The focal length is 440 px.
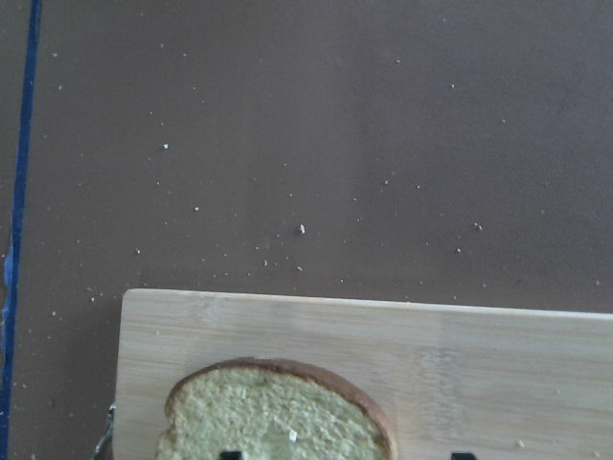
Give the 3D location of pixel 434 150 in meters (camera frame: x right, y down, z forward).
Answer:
(0.062, -0.038, 0.215)

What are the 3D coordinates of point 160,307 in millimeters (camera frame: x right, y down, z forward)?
(-77, 41, 232)

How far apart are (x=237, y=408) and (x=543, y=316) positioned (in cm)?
13.5

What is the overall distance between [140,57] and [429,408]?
253mm

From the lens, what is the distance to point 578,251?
19.3 centimetres

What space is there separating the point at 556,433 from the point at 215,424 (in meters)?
0.141

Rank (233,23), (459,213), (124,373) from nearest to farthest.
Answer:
1. (459,213)
2. (124,373)
3. (233,23)

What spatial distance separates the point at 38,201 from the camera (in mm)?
284

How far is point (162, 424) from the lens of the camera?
22.3 centimetres

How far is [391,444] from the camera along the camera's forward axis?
0.175 m

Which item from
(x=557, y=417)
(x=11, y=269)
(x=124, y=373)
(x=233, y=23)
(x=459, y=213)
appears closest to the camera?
(x=557, y=417)

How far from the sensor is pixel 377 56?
22.8 centimetres

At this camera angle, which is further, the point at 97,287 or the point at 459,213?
the point at 97,287

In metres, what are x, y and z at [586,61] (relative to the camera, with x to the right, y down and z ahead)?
(0.126, -0.075, 0.199)

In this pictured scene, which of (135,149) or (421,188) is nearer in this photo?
(421,188)

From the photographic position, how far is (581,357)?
17.6 cm

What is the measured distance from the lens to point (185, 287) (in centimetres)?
24.8

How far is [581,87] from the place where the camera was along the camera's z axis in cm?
19.9

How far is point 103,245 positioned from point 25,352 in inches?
3.41

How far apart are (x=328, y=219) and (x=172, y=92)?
12.3cm

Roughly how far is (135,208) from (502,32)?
8.56 inches

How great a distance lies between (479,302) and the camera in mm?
203

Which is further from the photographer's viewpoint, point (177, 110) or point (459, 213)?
point (177, 110)
